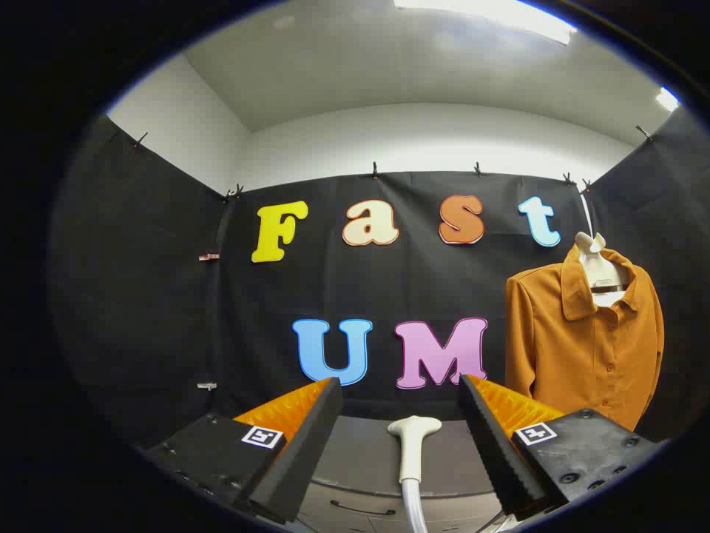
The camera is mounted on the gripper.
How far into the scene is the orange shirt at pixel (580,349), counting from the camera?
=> 26.5 centimetres
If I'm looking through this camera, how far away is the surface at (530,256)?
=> 84.0 centimetres
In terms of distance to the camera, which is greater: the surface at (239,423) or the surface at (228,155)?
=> the surface at (228,155)
